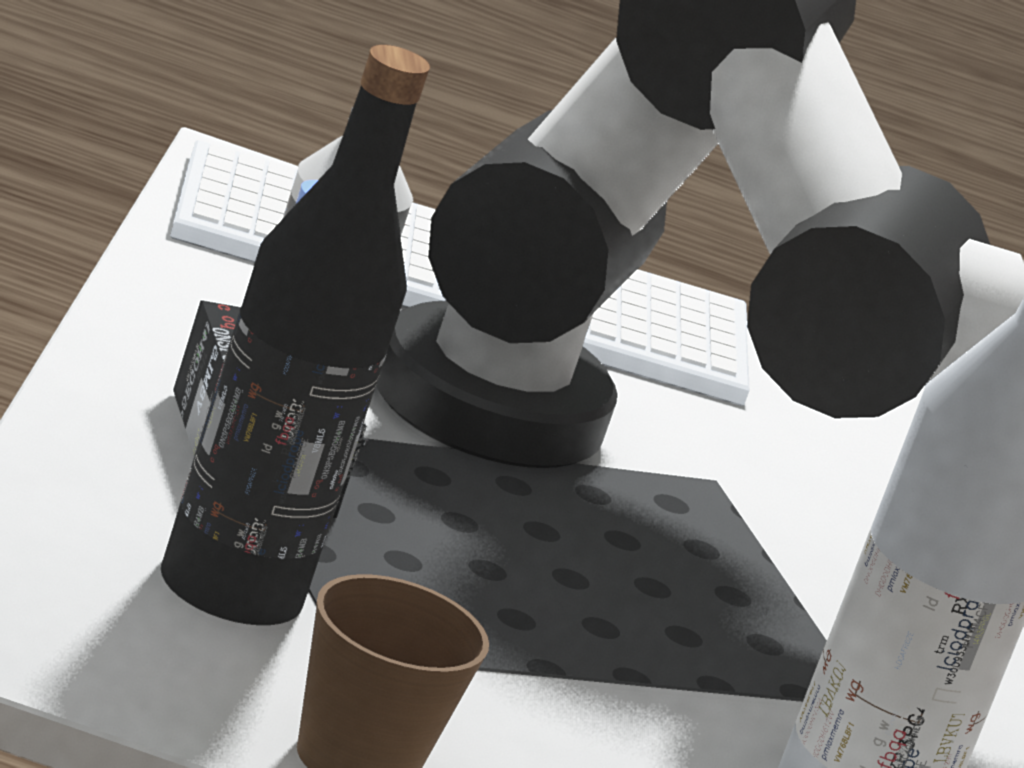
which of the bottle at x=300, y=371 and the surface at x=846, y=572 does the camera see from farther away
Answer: The surface at x=846, y=572, it's more distant.
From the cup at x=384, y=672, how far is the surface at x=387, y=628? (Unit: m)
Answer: approx 0.08 m
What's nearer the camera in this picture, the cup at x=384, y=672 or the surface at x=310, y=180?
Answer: Going with the cup at x=384, y=672.
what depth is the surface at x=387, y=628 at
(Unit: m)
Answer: About 2.16 m.
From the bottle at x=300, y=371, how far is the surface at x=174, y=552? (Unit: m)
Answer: Estimated: 0.13 m.
